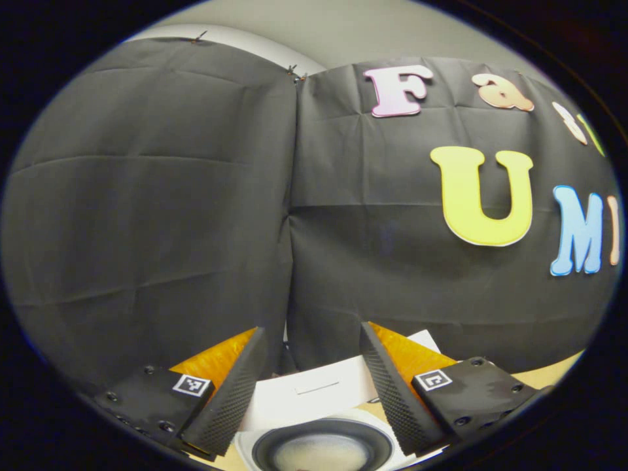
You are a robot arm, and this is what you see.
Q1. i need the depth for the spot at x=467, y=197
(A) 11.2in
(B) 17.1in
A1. B

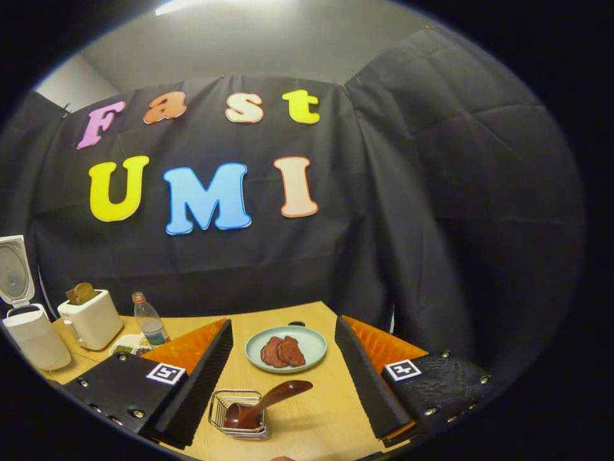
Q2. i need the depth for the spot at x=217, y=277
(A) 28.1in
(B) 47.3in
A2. A

